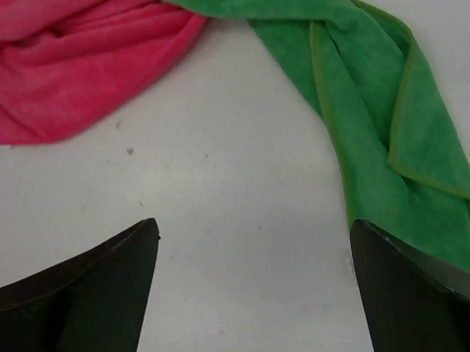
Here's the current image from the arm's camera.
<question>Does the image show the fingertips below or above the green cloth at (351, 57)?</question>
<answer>below</answer>
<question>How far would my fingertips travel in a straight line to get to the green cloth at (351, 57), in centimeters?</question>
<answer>approx. 17.4 centimeters</answer>
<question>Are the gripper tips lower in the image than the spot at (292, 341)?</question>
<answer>no</answer>
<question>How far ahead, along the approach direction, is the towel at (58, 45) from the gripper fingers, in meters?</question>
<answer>approx. 0.221 meters</answer>
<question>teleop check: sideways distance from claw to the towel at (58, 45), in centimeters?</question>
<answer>17.1 centimeters left</answer>
